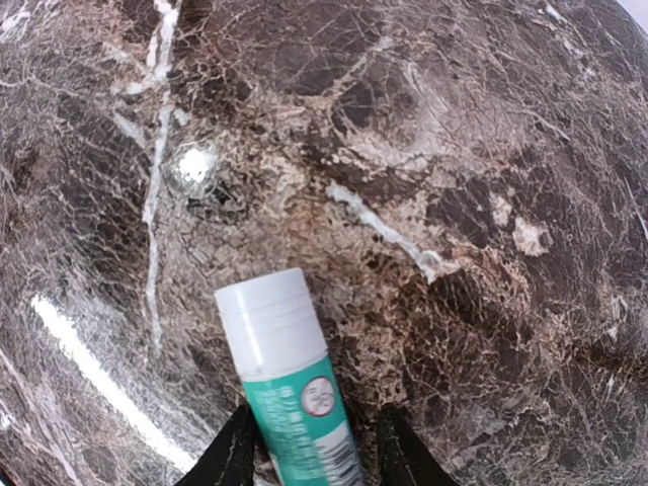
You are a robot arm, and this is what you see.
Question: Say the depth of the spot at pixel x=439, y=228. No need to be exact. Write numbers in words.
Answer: Ten centimetres

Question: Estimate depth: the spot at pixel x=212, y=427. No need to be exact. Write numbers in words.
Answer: Ten centimetres

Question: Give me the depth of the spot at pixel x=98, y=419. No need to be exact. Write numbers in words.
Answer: Ten centimetres

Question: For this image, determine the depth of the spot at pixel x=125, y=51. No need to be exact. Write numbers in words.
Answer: Eleven centimetres

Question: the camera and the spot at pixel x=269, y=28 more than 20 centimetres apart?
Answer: No

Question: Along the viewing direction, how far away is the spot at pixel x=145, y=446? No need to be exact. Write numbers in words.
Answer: Ten centimetres

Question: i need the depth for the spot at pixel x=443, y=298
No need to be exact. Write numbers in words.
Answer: Ten centimetres

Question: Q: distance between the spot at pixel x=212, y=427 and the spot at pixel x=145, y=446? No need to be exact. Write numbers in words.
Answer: Three centimetres

